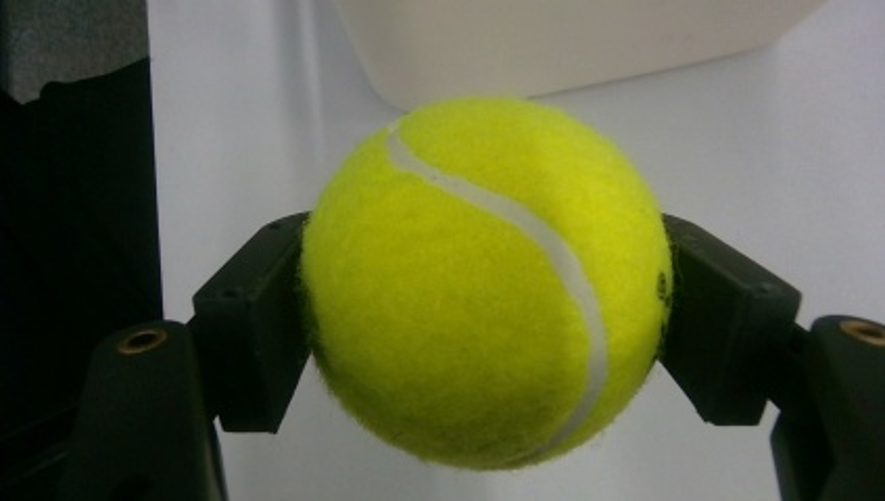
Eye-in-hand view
I need the width of the yellow tennis ball. [cm]
Roughly 6.3 cm.

